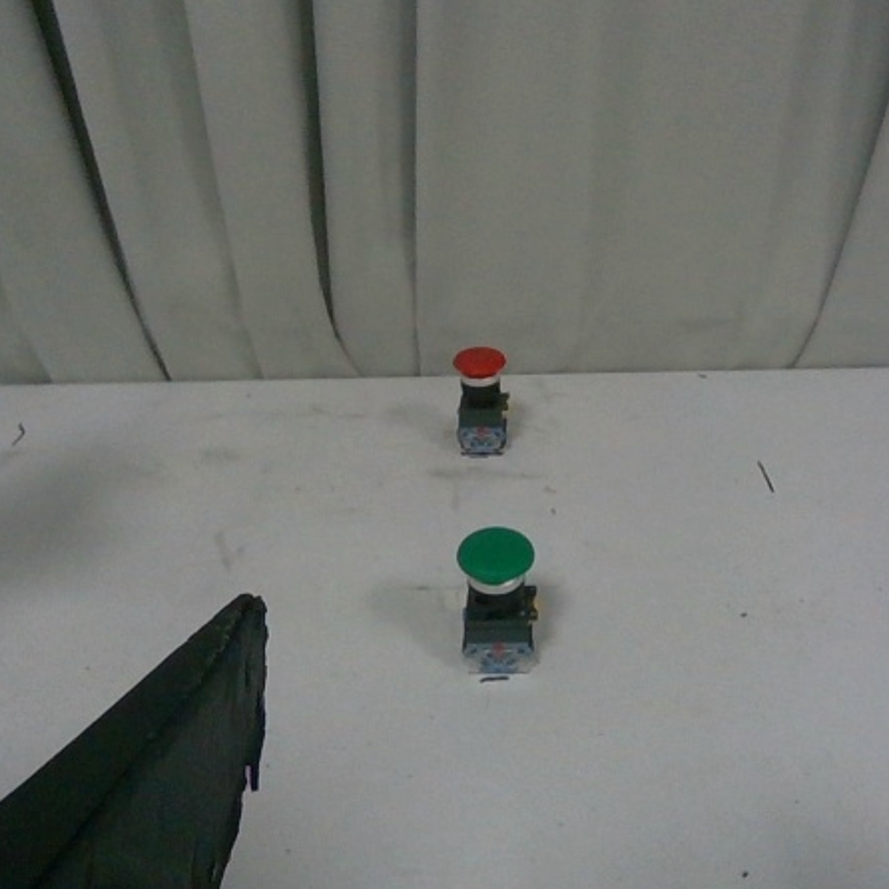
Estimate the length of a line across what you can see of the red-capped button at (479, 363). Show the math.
Physical size ~ 3.8 cm
Edges: (453, 363), (505, 363)
Size in the image = 505 - 453 = 52 px
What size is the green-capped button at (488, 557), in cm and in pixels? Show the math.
Physical size ~ 3.6 cm
Edges: (463, 569), (527, 540)
Size in the image = sqrt((527 - 463)**2 + (569 - 540)**2) = 70 px
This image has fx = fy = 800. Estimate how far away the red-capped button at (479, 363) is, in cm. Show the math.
Depth = focal length * physical size / size in the image = 800 * 3.8 / 52 = 58.5 cm
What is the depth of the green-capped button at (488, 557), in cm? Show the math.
Depth = focal length * physical size / size in the image = 800 * 3.6 / 70 = 41.1 cm
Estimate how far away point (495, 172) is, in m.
0.593
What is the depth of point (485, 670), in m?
0.420
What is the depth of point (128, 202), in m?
0.607
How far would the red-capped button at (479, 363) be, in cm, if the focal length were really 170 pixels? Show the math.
Depth = focal length * physical size / size in the image = 170 * 3.8 / 52 = 12.4 cm
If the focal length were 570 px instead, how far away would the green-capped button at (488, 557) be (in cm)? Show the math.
Depth = focal length * physical size / size in the image = 570 * 3.6 / 70 = 29.3 cm
